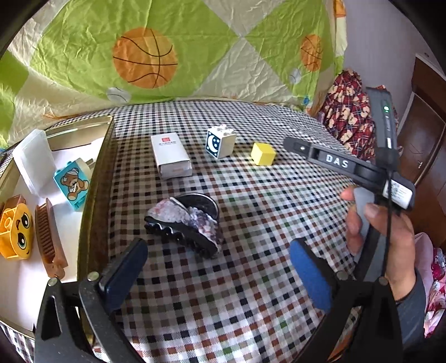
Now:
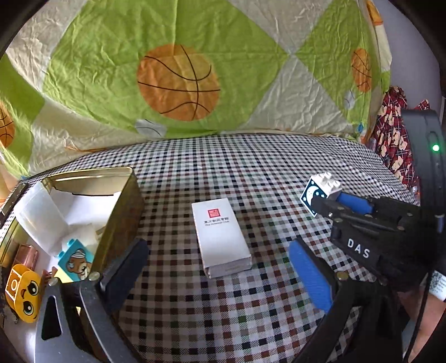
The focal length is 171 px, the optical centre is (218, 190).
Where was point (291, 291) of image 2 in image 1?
[223, 191]
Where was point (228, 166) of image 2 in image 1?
[180, 120]
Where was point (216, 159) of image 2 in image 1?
[170, 116]
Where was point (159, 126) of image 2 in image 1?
[126, 93]
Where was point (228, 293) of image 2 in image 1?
[176, 189]
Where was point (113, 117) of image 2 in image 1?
[89, 86]
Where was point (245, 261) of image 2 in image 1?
[186, 164]
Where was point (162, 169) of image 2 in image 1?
[128, 123]
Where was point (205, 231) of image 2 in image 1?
[159, 149]
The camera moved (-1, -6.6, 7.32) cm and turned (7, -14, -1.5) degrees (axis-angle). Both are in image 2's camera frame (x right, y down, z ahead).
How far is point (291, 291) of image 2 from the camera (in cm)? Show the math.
In image 1: (223, 191)
Lens distortion: too large to triangulate
Estimated depth ≈ 12.6 cm
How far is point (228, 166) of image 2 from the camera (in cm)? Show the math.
In image 1: (180, 120)
Lens distortion: too large to triangulate
Estimated depth ≈ 27.9 cm
